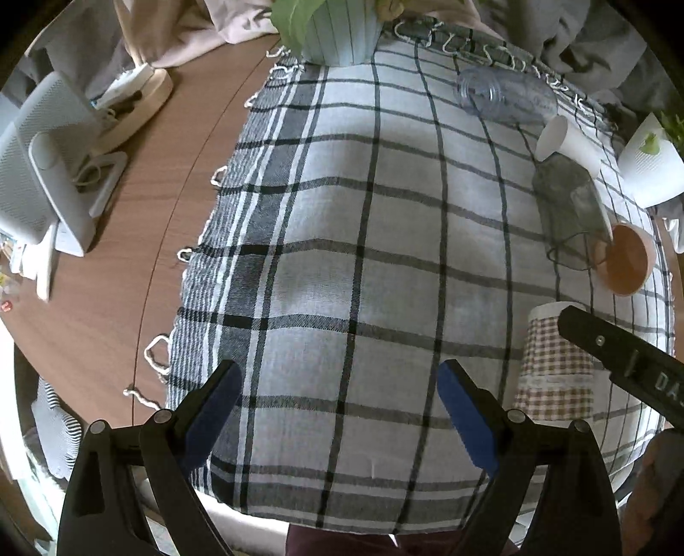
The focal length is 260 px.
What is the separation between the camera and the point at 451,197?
192 mm

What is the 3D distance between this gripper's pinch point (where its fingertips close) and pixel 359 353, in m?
0.040

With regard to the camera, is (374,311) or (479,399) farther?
(374,311)

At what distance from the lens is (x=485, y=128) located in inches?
8.46

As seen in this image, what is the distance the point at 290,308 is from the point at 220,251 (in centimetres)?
7.1

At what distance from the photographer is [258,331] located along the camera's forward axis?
0.171m

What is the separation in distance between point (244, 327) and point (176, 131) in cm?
25.8

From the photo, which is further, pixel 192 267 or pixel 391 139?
pixel 391 139

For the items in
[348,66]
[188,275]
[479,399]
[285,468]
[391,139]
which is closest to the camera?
[479,399]

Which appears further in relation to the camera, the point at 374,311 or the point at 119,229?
the point at 119,229

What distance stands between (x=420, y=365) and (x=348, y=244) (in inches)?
3.81

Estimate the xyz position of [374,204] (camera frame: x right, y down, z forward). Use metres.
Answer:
(0.027, -0.065, 0.190)

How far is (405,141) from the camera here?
0.673 feet

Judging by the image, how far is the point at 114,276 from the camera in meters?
0.188

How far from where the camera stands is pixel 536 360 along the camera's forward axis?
143 mm

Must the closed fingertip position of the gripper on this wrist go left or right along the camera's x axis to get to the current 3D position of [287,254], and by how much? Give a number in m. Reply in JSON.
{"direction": "left", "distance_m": 0.036}

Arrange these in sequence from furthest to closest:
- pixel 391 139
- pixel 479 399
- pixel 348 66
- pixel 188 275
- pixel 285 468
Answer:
pixel 348 66
pixel 391 139
pixel 188 275
pixel 285 468
pixel 479 399

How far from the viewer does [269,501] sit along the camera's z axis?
0.470 feet

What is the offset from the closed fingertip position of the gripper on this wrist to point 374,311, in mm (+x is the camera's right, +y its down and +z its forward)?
(24, -21, 43)

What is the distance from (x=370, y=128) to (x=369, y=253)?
126 millimetres

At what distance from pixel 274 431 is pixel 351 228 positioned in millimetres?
153

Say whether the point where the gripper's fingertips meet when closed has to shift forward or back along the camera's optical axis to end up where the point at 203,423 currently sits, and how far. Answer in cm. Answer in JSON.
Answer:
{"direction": "back", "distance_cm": 6.1}

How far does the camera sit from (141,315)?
180 millimetres

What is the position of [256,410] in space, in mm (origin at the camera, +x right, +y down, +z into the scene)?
(-56, 82, 159)

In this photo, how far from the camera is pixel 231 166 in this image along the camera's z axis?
20.2 centimetres

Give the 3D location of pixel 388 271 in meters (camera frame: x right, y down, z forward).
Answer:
(0.034, -0.013, 0.179)

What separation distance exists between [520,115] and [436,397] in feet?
1.141
